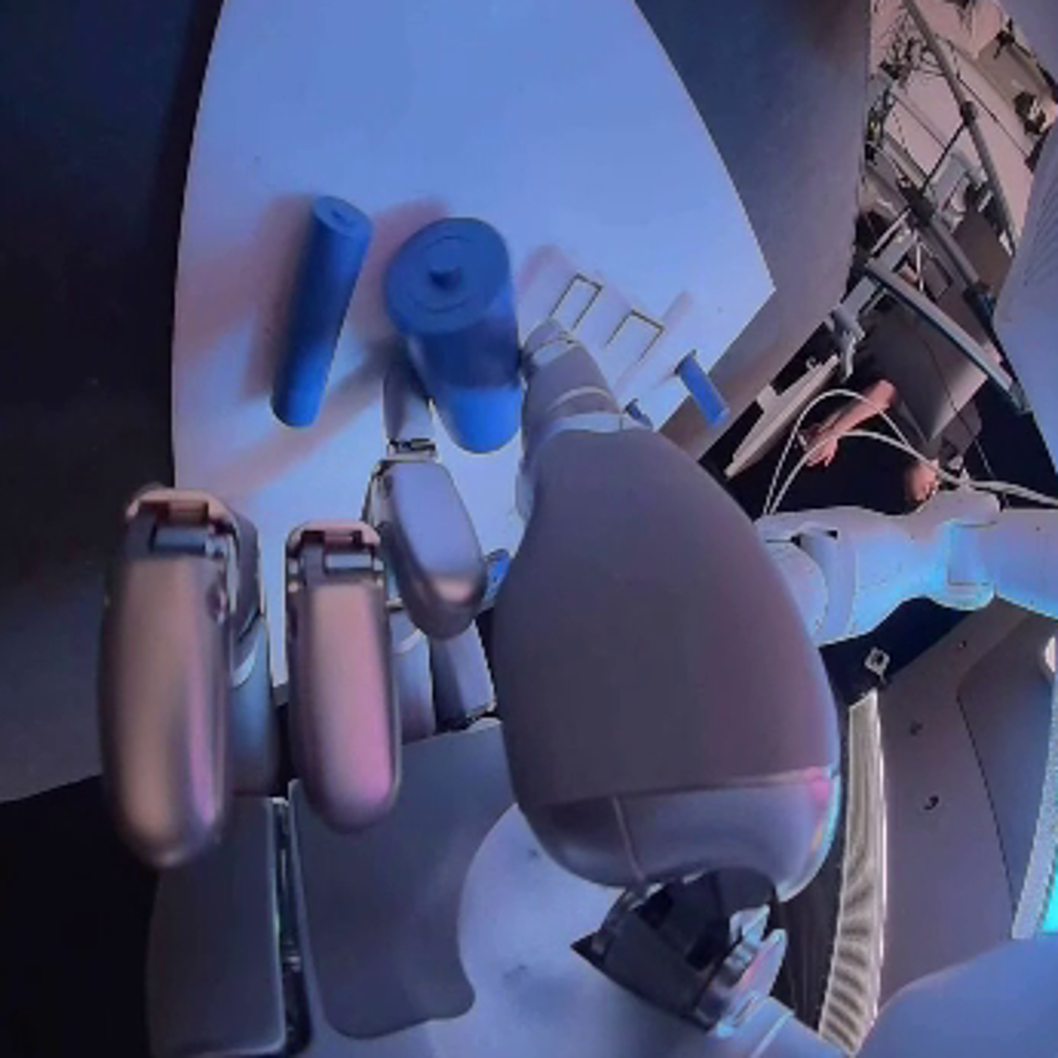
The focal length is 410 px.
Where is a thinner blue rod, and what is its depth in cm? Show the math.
Position in the image: (320, 305)
Opposite edges: (294, 427), (346, 200)
Apparent size = sqrt((346 - 294)^2 + (427 - 200)^2) = 233 px
Real size ≈ 5.0 cm
Depth = focal length * real size / apparent size = 410 * 5.0 / 233 = 8.8 cm
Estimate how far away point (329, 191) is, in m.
0.082
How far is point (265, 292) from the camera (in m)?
0.090
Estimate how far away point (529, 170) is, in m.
0.108
